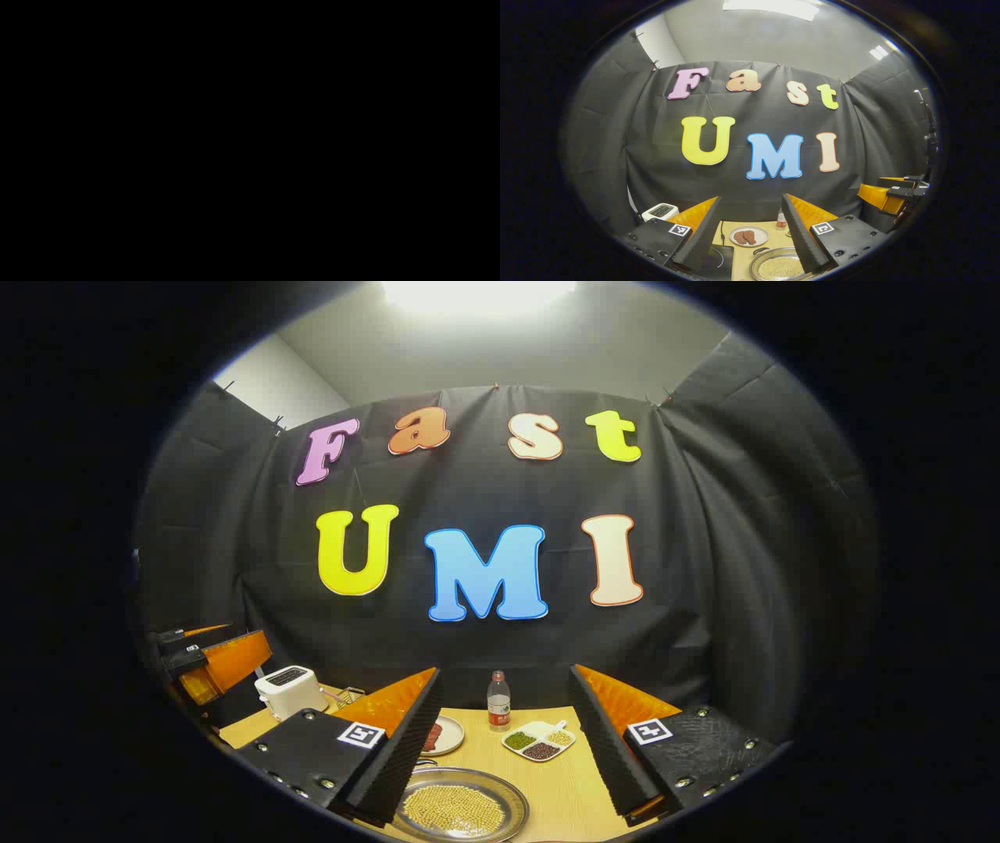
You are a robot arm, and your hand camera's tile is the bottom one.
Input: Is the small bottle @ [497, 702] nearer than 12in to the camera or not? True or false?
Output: False.
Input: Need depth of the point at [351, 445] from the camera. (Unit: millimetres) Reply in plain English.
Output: Seen from the camera, the point at [351, 445] lies at a depth of 715mm.
